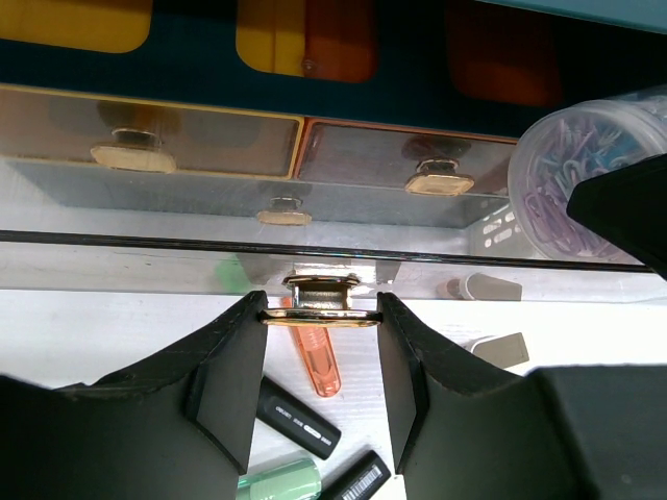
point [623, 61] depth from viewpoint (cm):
20.3
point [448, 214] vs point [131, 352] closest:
point [131, 352]
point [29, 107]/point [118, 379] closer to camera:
point [118, 379]
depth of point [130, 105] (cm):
18.2
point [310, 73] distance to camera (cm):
19.6
